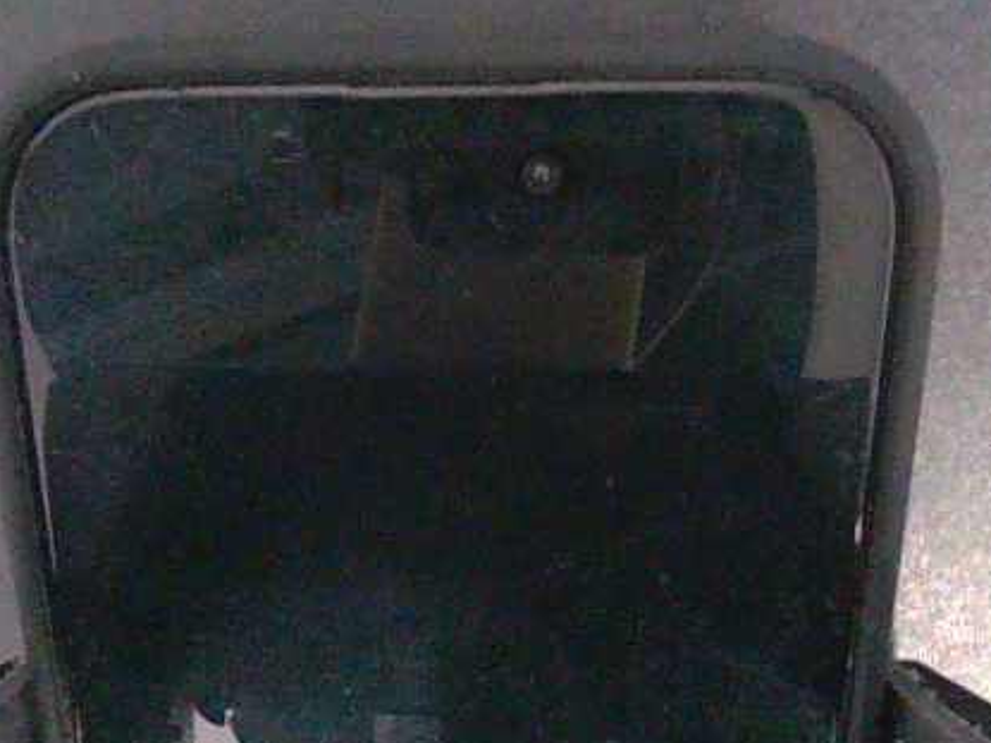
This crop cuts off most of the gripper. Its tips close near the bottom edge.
Operator: With depth held fixed, what translation aligns the gripper with the phone at <457, 407>?
A. 0.1 cm left and 3.3 cm down
B. 0.1 cm left and 3.3 cm up
Robot: B.
